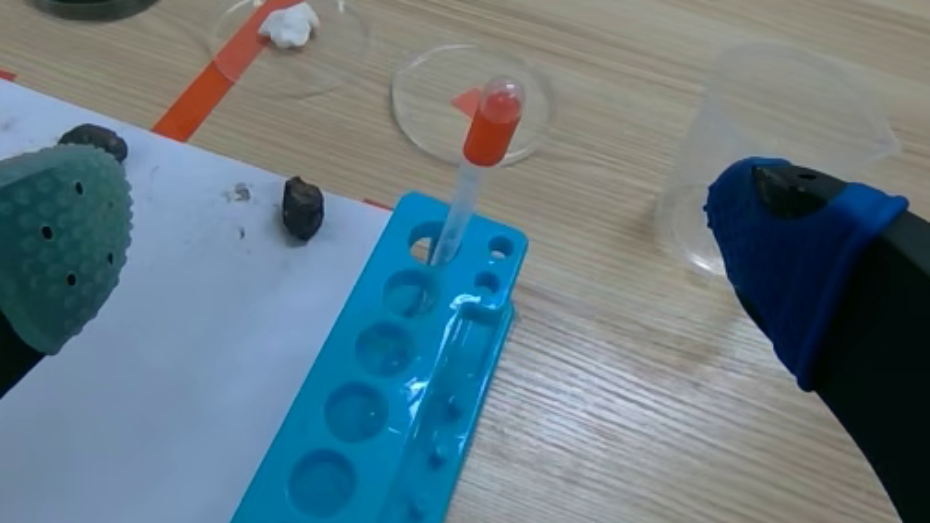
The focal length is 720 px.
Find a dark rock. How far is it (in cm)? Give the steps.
Location: (302, 205)
Endpoints: (302, 181), (302, 240)
Apparent size = 240 − 181 = 59 px
Physical size ≈ 2.7 cm
Depth = focal length × physical size / apparent size = 720 × 2.7 / 59 = 32.9 cm
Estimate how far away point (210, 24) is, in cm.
41.8
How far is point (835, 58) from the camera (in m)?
0.477
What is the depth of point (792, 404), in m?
0.316
